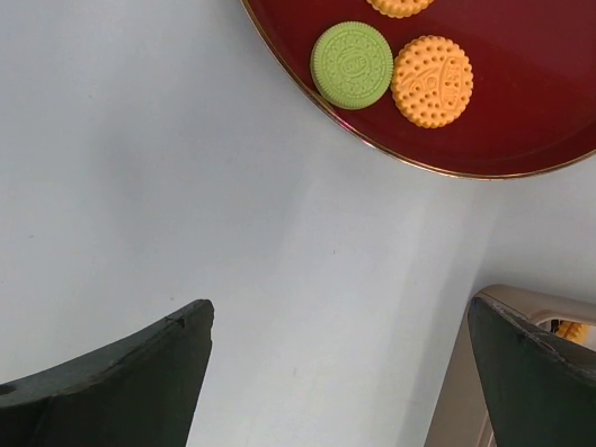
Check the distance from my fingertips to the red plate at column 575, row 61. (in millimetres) The gap is 230 mm.
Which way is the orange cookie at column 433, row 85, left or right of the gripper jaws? Pretty sure it's right.
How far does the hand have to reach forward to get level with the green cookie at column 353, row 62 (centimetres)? 14.8 cm more.
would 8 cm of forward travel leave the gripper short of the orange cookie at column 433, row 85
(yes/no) yes
